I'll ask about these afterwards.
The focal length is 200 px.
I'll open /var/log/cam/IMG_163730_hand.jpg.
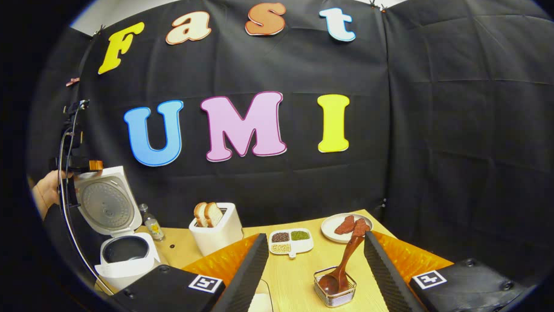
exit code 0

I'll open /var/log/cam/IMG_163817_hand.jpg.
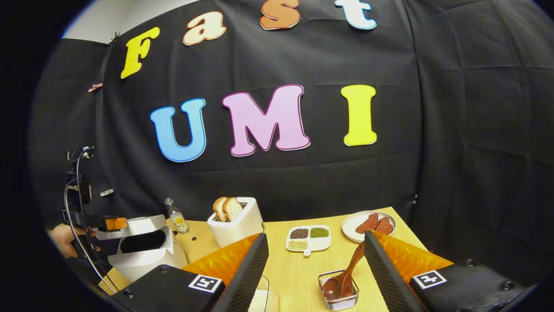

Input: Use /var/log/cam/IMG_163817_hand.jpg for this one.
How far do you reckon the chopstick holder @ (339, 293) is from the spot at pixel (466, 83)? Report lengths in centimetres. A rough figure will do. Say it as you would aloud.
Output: ninety-six centimetres
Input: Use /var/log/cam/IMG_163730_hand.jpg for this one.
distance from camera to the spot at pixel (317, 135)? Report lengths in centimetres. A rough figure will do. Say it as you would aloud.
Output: eighty-eight centimetres
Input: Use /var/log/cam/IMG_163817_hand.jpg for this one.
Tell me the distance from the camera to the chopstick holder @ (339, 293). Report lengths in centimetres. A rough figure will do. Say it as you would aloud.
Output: thirty-one centimetres
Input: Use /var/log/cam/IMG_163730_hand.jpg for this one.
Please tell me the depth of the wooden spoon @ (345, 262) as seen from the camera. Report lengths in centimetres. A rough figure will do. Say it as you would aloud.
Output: thirty-six centimetres
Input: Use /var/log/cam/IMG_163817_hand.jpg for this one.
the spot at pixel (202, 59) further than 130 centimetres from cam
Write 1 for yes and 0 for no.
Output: 0
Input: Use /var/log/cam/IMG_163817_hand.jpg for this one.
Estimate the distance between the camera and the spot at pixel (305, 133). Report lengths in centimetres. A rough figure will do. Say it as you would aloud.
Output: eighty-three centimetres
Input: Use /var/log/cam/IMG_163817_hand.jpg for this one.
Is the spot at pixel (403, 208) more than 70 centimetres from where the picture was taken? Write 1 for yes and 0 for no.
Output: 1
